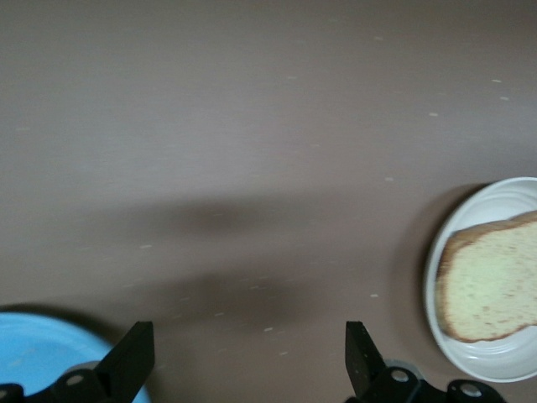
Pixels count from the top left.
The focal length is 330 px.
<question>If you kept only the pixel columns with index above width / 2, would the bread at column 485, row 295 still be visible?</question>
<answer>yes</answer>
<question>Where should a robot be, left or right of the bread at column 485, row 295, to pull it away from the side edge of the picture it's nearest?</question>
<answer>left</answer>
